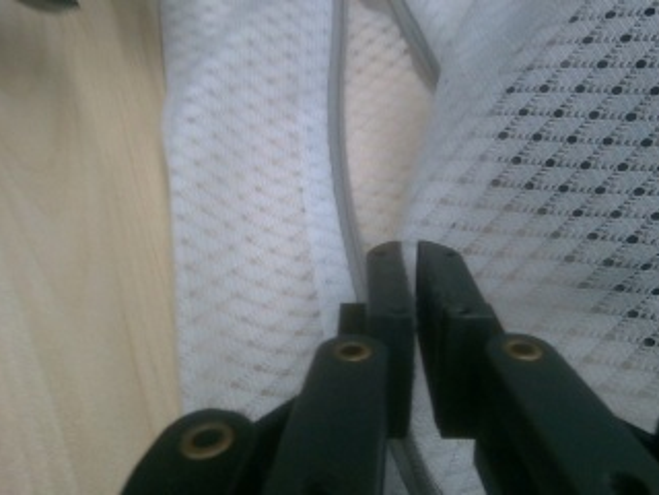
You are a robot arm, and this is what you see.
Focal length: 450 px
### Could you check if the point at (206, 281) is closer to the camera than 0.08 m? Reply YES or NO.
NO

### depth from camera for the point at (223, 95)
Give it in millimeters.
The camera is 145 mm from the point at (223, 95).

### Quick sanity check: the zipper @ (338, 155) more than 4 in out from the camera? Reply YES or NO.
YES

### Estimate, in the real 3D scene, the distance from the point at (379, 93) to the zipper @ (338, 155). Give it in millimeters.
I get 31 mm.

